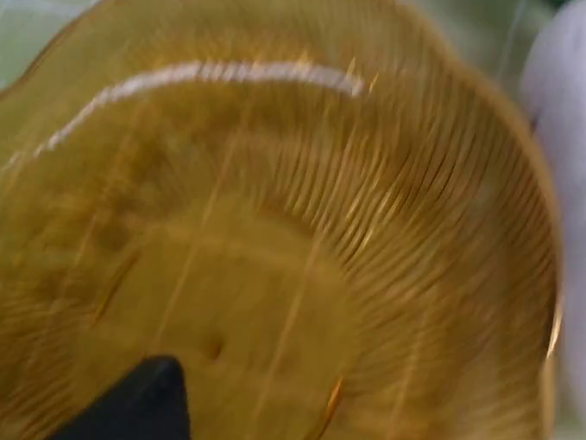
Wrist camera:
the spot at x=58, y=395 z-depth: 298 mm
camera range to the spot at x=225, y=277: 290 mm
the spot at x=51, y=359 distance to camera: 302 mm
